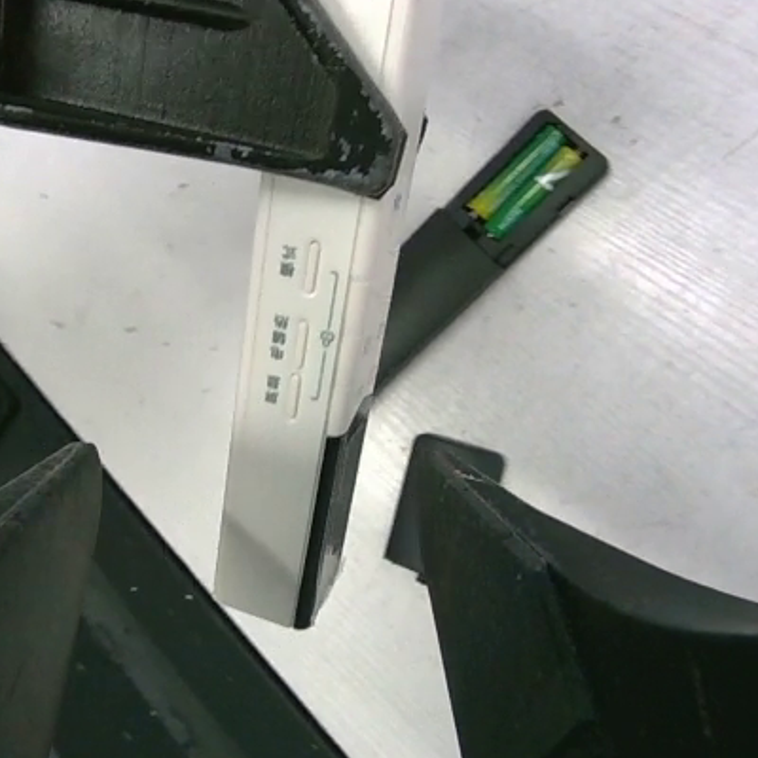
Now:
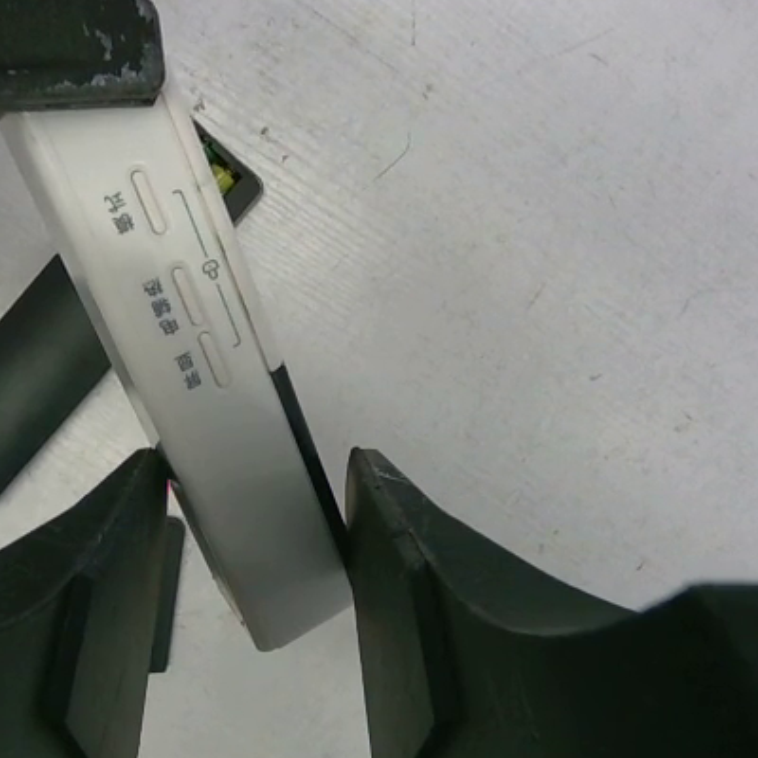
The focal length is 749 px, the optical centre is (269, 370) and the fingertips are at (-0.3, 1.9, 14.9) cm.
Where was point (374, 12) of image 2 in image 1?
[737, 6]
